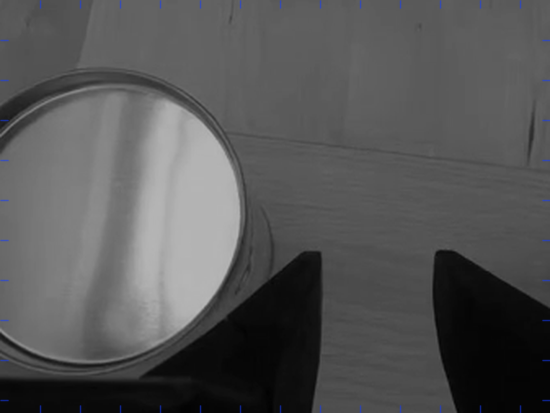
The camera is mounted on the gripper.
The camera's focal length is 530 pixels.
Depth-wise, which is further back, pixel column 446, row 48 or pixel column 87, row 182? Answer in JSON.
{"answer": "pixel column 446, row 48"}
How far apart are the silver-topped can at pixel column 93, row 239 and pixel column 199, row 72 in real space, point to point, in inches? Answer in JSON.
{"answer_in": 6.9}
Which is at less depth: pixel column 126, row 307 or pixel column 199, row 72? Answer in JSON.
{"answer": "pixel column 126, row 307"}
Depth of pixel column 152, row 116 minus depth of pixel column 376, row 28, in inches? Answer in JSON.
{"answer_in": -6.0}
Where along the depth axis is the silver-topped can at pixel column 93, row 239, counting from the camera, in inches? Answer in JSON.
{"answer_in": 4.7}
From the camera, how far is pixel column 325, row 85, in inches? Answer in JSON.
{"answer_in": 10.7}
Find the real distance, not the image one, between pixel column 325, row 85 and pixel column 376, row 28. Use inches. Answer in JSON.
{"answer_in": 1.7}
